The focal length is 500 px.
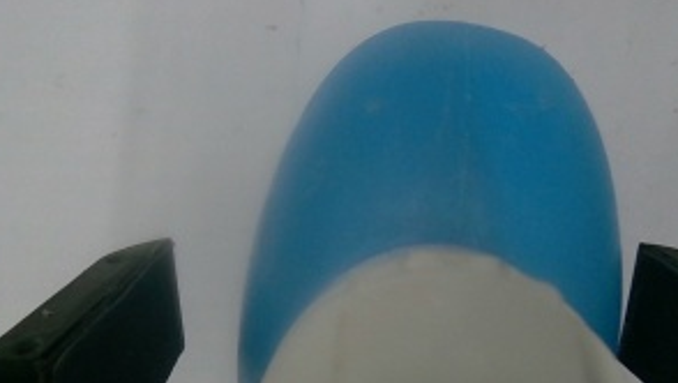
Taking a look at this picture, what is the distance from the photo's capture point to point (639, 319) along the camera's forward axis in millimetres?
87

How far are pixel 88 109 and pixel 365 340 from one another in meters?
0.239

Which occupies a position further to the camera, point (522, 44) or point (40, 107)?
point (40, 107)

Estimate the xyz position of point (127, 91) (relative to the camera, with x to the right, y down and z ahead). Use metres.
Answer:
(-0.098, -0.046, 0.238)

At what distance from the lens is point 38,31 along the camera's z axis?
0.792 feet

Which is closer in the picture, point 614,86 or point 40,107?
point 614,86

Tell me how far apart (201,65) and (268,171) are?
57mm

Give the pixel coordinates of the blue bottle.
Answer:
(443,146)

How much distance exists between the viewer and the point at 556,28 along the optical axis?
0.713 ft

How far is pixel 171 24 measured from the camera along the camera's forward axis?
235 mm

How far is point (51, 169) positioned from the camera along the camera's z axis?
0.794 ft

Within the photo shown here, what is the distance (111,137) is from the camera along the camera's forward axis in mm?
239

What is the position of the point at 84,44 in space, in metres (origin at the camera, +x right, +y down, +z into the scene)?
(-0.118, -0.068, 0.239)

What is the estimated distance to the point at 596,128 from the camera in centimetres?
21.6

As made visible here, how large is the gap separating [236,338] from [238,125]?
99mm

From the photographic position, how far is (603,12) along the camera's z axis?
215 millimetres

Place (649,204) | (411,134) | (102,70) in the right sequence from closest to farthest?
(411,134) → (649,204) → (102,70)

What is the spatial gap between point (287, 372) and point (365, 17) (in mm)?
207
